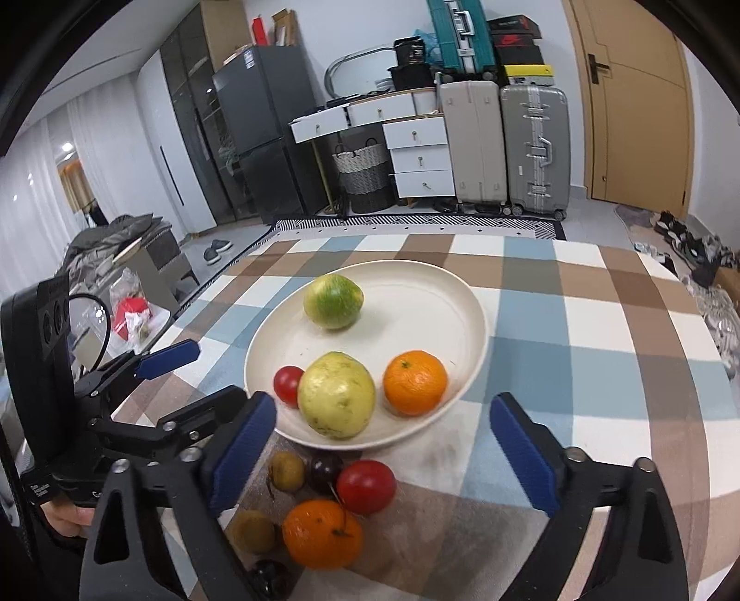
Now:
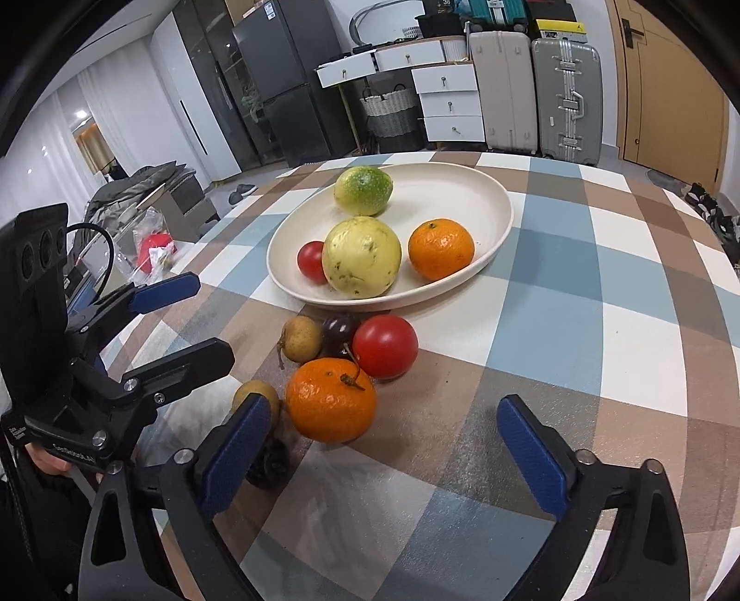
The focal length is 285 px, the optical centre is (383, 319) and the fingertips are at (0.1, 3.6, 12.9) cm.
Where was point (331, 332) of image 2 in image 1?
[316, 471]
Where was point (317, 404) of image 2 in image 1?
[311, 547]
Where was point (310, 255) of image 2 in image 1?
[286, 382]
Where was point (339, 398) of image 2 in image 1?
[331, 543]
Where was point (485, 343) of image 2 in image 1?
[459, 472]
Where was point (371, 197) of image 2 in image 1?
[342, 312]
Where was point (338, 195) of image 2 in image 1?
[309, 310]
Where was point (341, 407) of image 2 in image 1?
[333, 549]
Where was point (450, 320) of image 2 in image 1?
[426, 451]
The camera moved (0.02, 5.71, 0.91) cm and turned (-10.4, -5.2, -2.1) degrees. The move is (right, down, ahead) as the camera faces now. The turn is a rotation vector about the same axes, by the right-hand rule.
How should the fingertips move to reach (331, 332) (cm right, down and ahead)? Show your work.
Same point in image 1: (316, 471)
Lens distortion: too large to triangulate
Estimated depth ≈ 16.4 cm
Right of the camera = (x − centre x) × depth / focal length = (331 − 383) × 16.4 / 285 = -3.0 cm
Down from the camera = (y − centre y) × depth / focal length = (332 − 319) × 16.4 / 285 = 0.7 cm
Offset = (right, down, depth) − fingertips = (-3.0, 0.7, 16.4) − (0.1, 3.6, 12.9) = (-3.1, -2.9, 3.5) cm
Between the fingers? no
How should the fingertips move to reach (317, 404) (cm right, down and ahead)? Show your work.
Same point in image 1: (311, 547)
Lens distortion: too large to triangulate
Estimated depth ≈ 12.3 cm
Right of the camera ≈ -3.0 cm
Down from the camera ≈ 3.9 cm
Offset = (right, down, depth) − fingertips = (-3.0, 3.9, 12.3) − (0.1, 3.6, 12.9) = (-3.1, 0.3, -0.6) cm
Between the fingers? maybe
